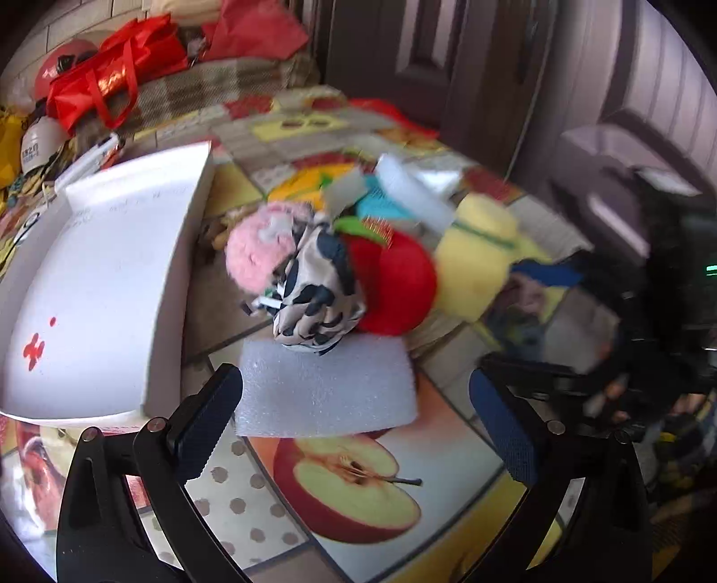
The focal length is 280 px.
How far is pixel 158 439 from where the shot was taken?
0.057 metres

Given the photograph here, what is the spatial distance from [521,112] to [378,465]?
0.585 metres

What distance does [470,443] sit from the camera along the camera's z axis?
12.9cm

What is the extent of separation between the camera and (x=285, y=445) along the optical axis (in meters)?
0.122

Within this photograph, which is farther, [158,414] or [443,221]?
[443,221]

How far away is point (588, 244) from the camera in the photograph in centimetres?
27.5

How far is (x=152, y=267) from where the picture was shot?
178 mm

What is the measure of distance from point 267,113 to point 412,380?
55.2 centimetres

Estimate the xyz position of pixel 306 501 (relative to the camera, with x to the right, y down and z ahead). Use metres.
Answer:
(-0.024, 0.100, 0.105)

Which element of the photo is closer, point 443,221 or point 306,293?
point 306,293

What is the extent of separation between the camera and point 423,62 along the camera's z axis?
57.4 cm

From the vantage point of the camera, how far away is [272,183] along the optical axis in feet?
0.899

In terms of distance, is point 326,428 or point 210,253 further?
point 210,253

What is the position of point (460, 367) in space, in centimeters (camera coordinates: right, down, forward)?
(6.5, 4.6, 15.9)

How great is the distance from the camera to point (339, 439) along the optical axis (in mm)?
128

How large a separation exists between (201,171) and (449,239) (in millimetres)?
218

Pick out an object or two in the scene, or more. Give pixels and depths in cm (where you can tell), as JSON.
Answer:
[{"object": "pink plush", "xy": [256, 251], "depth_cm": 15.1}, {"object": "flat white foam sheet", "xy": [326, 389], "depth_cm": 12.8}, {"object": "red plush apple", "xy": [394, 287], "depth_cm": 13.7}, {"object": "shallow white box", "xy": [102, 277]}]

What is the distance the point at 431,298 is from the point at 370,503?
113 millimetres
